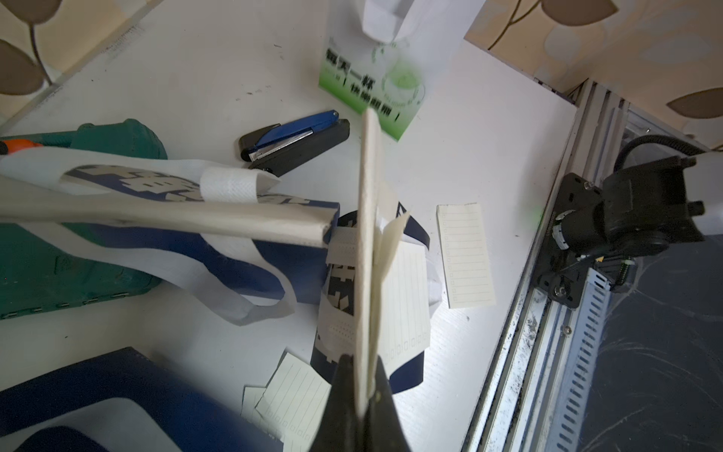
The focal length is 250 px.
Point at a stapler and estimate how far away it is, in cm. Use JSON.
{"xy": [277, 148], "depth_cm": 34.7}
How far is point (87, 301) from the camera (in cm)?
26.6
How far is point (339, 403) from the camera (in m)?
0.07
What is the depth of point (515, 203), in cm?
39.6
